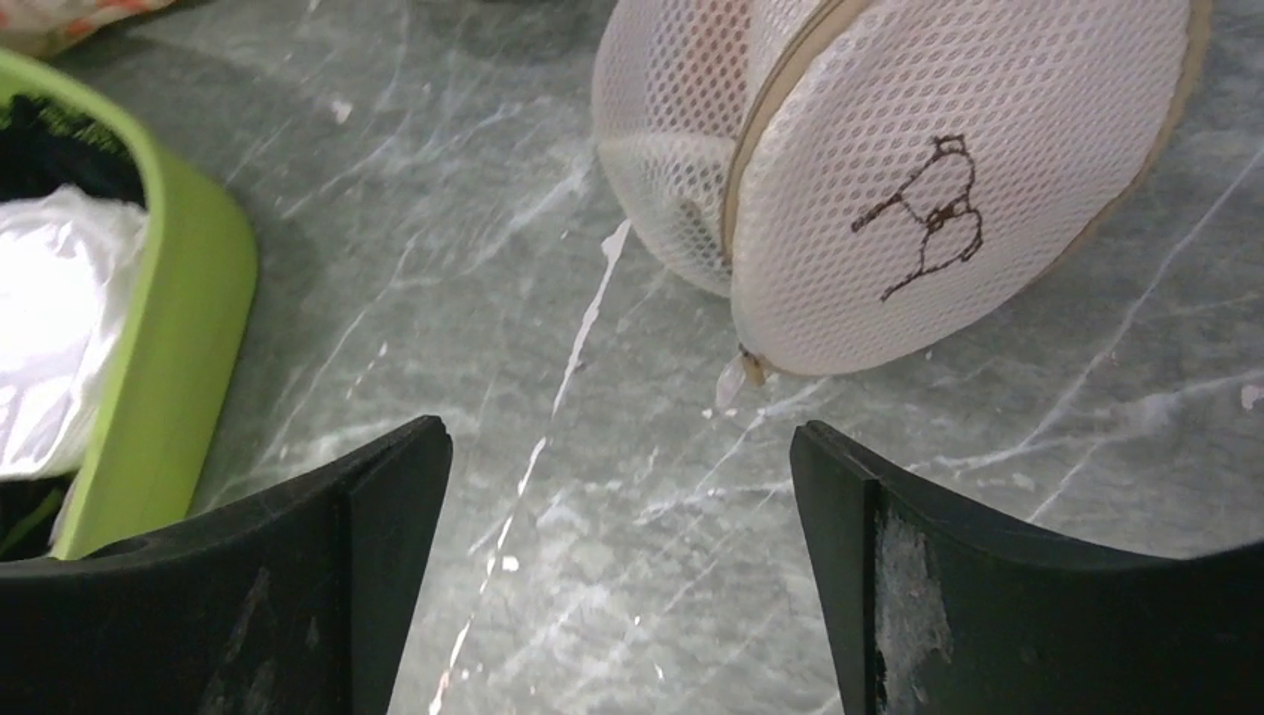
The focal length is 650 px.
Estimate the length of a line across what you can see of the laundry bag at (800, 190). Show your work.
Actual span: about 18.1 cm
Endpoints: (614, 190), (1127, 190)
Span in pixels = 1127 - 614 = 513 px
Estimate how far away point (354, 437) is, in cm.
34.0
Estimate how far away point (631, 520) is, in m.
0.30
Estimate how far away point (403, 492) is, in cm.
12.3
